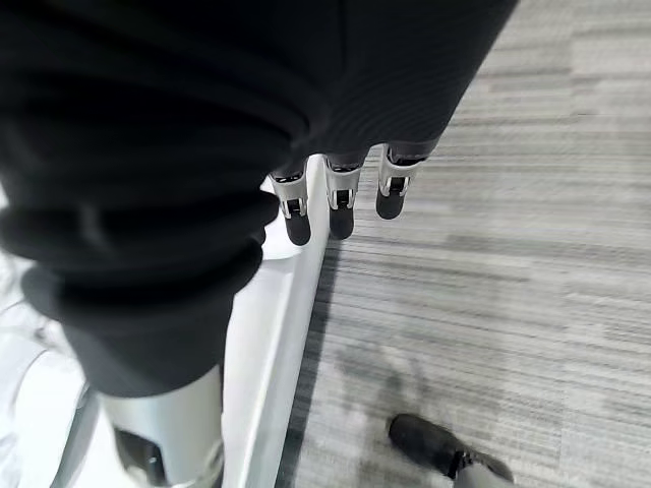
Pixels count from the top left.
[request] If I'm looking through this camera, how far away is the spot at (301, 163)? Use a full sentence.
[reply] Seen from the camera, the spot at (301, 163) lies at a depth of 13.3 centimetres.
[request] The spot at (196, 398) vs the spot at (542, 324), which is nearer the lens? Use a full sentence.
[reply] Depth-wise, of the spot at (196, 398) and the spot at (542, 324), the nearer is the spot at (196, 398).
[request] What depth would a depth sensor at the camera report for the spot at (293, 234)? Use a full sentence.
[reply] The z-distance from the camera to the spot at (293, 234) is 21.5 centimetres.
